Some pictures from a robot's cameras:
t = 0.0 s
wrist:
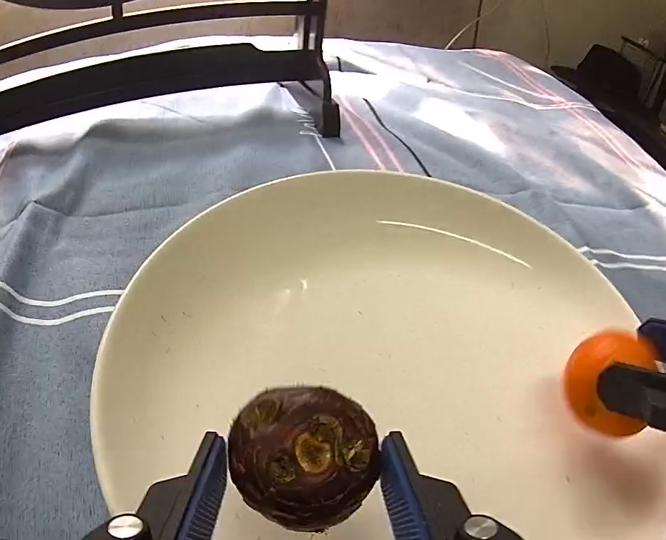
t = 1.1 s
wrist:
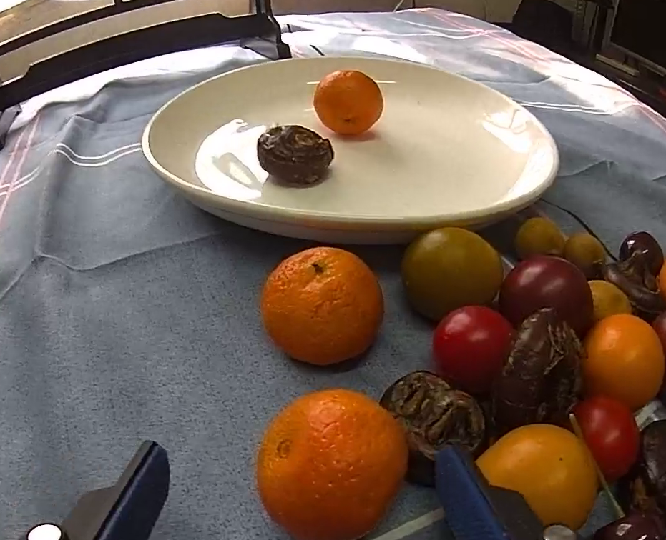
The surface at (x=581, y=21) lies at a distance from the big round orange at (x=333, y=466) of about 69 inches.
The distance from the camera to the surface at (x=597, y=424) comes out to 4 inches.
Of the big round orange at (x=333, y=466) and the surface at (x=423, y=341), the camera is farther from the surface at (x=423, y=341).
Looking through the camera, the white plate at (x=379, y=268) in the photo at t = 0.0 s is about 9 inches away.
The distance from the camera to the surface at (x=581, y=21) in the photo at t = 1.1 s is 48 inches.
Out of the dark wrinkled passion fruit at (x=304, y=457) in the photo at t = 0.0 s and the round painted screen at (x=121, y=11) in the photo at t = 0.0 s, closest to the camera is the dark wrinkled passion fruit.
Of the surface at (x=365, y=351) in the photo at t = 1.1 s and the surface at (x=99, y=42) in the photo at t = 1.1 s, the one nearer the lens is the surface at (x=365, y=351) in the photo at t = 1.1 s.
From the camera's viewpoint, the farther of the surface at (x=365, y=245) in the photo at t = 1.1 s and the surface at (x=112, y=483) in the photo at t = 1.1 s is the surface at (x=365, y=245) in the photo at t = 1.1 s.
